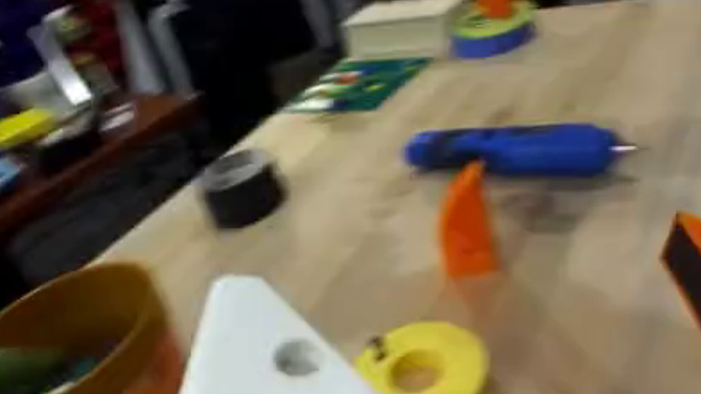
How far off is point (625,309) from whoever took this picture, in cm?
42.6 centimeters
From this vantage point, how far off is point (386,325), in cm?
48.3 centimeters
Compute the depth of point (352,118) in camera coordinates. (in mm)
847 millimeters
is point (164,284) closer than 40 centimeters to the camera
no
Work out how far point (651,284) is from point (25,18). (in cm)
388.4 centimeters
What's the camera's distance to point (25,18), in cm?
361.5 centimeters
